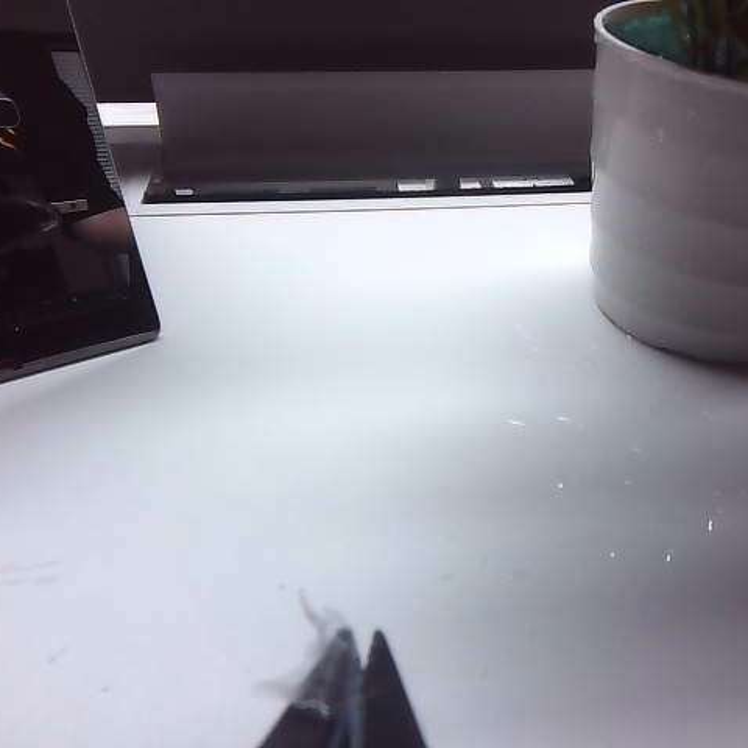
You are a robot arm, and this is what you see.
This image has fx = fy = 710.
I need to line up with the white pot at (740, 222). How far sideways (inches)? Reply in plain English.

Compared with the fingertips, the white pot sits off to the side by 5.3 in right.

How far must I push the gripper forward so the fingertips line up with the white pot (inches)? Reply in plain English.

The forward distance from the fingertips along the gripper's pointing direction to the white pot is 8.5 in.

